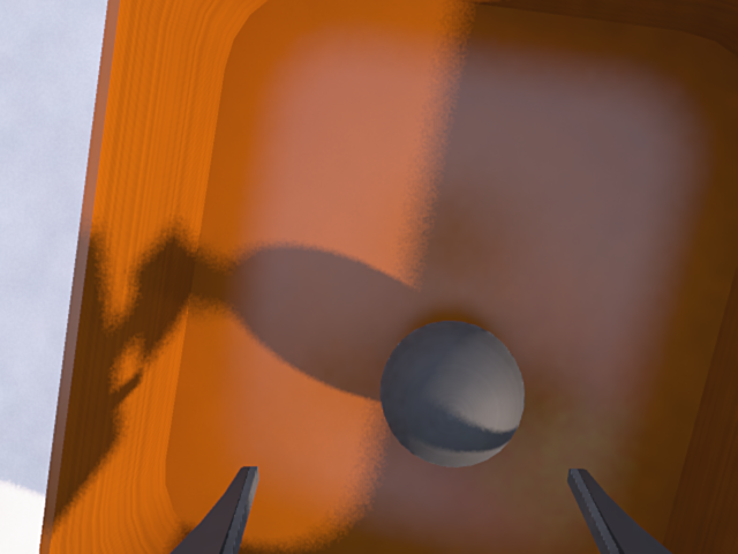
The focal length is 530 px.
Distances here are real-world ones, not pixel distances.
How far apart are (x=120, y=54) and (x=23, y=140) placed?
10.0cm

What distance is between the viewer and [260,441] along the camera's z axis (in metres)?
0.195

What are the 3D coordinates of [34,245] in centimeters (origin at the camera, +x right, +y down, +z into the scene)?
(-12.9, -1.2, 20.5)

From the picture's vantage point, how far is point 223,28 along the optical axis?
6.87 inches

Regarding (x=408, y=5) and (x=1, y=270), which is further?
(x=1, y=270)

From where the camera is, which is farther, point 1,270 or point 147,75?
point 1,270

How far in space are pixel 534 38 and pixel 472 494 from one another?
153mm

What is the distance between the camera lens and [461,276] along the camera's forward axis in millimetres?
179

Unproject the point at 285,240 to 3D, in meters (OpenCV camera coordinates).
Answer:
(-0.029, -0.013, 0.187)

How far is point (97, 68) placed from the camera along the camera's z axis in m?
0.195

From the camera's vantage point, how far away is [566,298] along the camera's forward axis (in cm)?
17.5

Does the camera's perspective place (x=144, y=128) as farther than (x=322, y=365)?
No

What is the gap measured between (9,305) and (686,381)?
246 millimetres

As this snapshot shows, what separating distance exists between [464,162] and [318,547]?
14.6cm

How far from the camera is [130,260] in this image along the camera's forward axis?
0.153 meters

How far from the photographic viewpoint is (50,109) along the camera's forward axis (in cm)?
19.9

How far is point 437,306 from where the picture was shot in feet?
0.595
